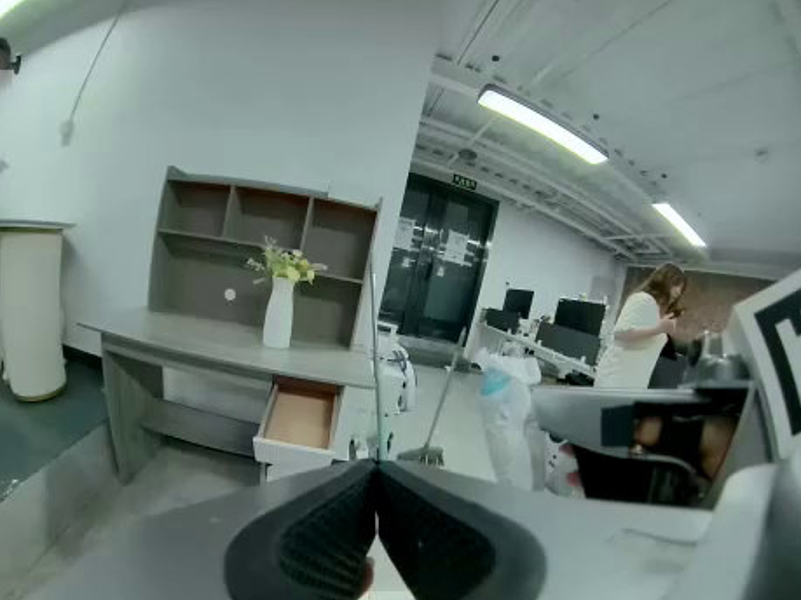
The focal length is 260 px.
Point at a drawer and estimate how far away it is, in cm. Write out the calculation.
Pixel: (302, 412)
Opposite edges: (262, 420), (334, 433)
Size in the image = sqrt((334 - 262)^2 + (433 - 420)^2) = 73 px
Real size: about 20.5 cm
Depth = focal length * real size / size in the image = 260 * 20.5 / 73 = 73.0 cm
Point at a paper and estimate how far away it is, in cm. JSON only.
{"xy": [403, 238], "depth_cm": 363.0}
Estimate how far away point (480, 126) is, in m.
2.258
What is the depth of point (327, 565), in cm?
6.9
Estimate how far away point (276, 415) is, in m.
0.722
